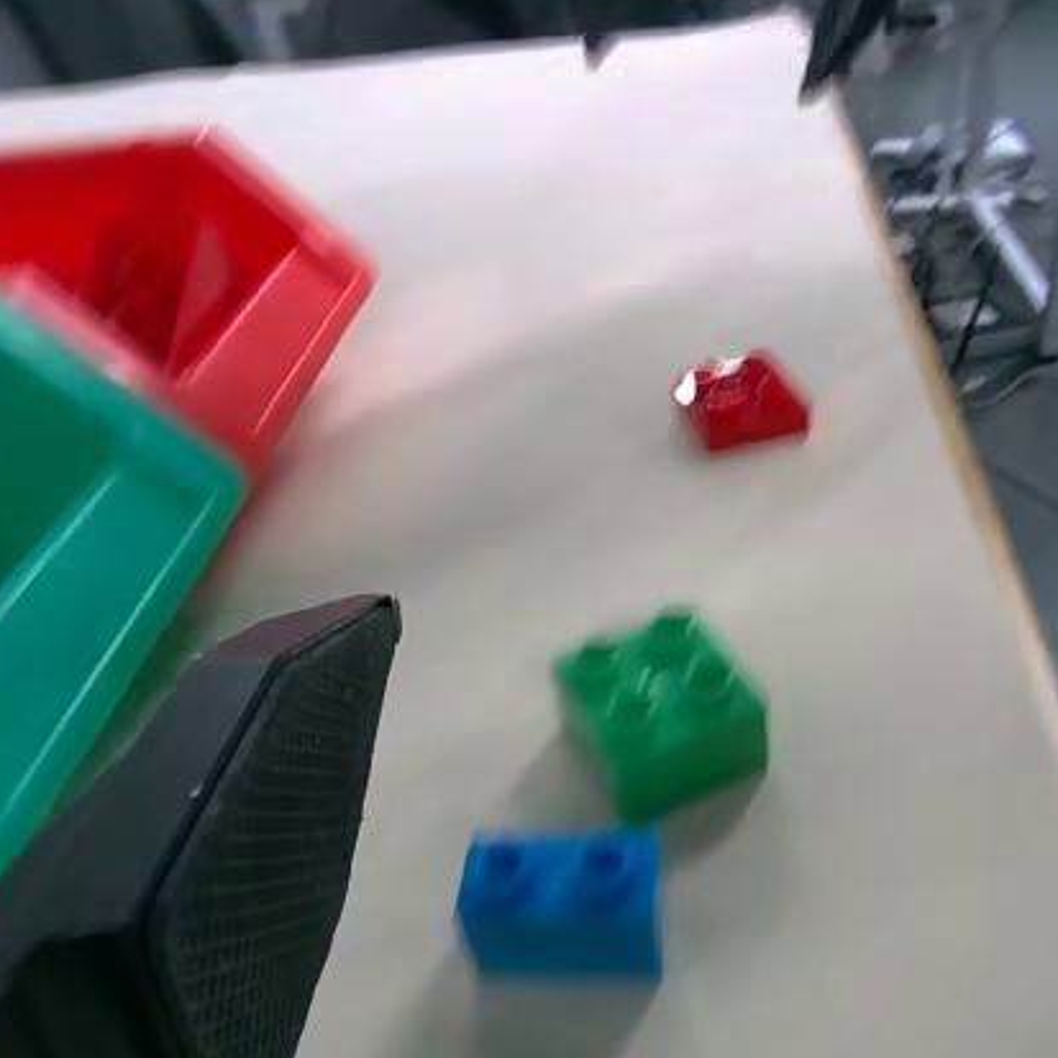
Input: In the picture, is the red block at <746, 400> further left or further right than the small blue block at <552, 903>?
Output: Right
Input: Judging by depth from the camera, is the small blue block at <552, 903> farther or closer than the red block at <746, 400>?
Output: Closer
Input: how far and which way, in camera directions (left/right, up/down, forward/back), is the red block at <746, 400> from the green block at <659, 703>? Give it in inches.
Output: Right: 1 inch; up: 3 inches; forward: 4 inches
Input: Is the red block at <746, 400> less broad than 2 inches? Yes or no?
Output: Yes
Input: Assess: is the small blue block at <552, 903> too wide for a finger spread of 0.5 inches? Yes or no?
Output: Yes
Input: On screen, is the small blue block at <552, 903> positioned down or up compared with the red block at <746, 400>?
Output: Down
